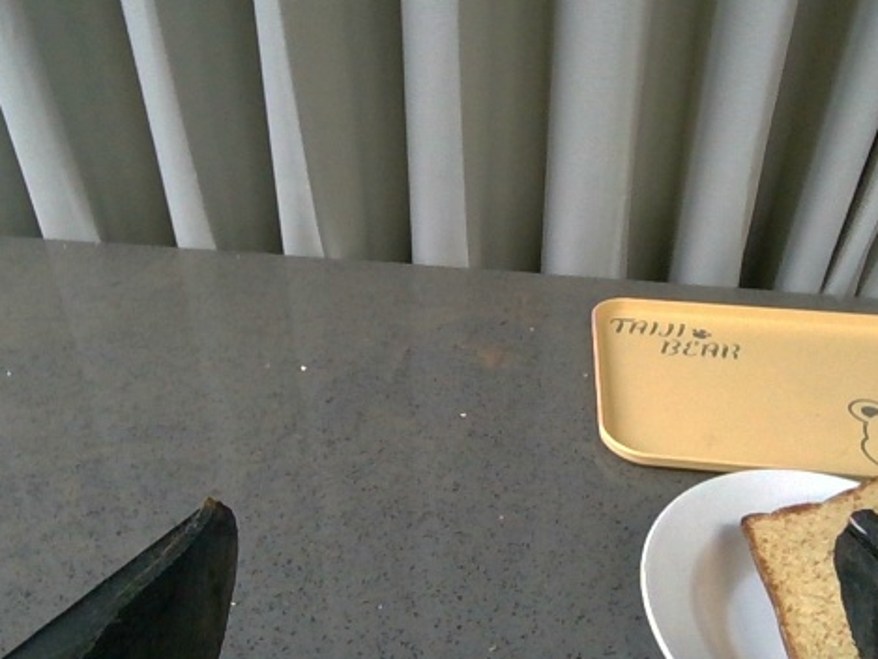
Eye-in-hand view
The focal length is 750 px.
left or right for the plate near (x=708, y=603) Right.
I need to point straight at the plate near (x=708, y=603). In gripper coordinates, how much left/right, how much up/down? Right 117 mm; down 224 mm.
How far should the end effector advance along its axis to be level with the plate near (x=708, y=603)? 192 mm.
